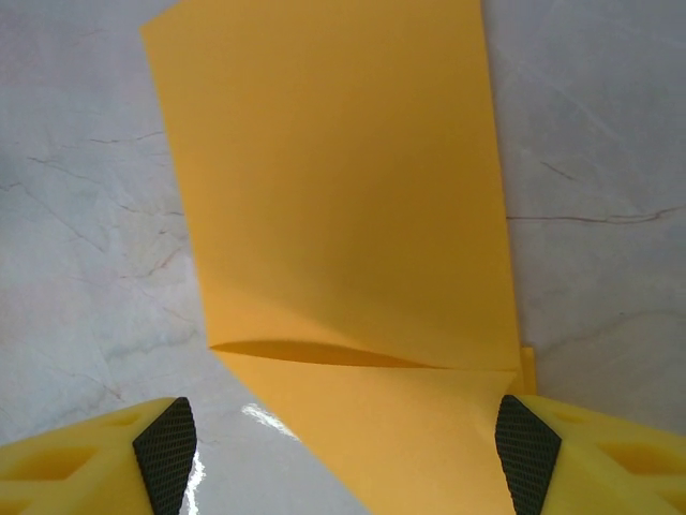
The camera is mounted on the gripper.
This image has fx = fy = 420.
Q1. I need to know: is point (308, 452) nearer the camera than point (215, 494) is?
A1. yes

Q2. From where this photo was taken, how far away is point (212, 197)? Report lengths in mm.
A2. 128

Q3. Less than 200 millimeters from the camera: is that where point (540, 437) is?
A3. yes

Q4. Report the depth value at point (523, 349). Report lengths in mm.
A4. 93

Q5. Give me the range from the camera to point (99, 207). Report lengths in mm.
A5. 159

Q6. What is the depth value of point (78, 58)? Report lengths in mm.
A6. 144

Q7. Report the point-to-point distance between point (78, 58) and point (212, 197). Report lengths in mm.
A7. 74

